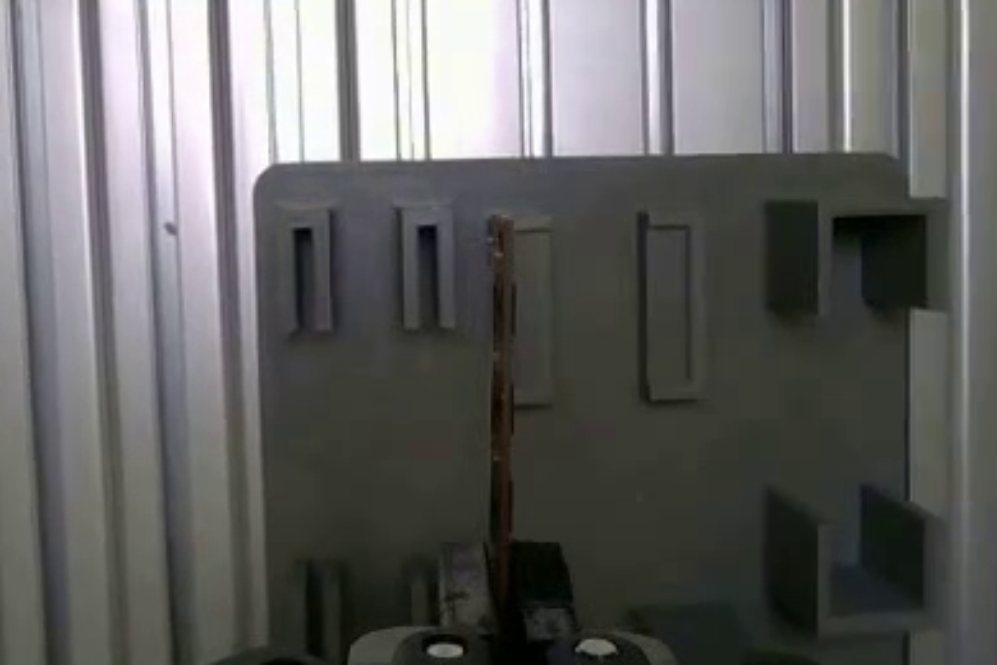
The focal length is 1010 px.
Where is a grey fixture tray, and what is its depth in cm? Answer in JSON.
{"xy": [709, 344], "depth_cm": 31.9}
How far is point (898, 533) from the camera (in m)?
0.305
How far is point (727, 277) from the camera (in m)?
0.318
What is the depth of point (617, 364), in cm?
31.7
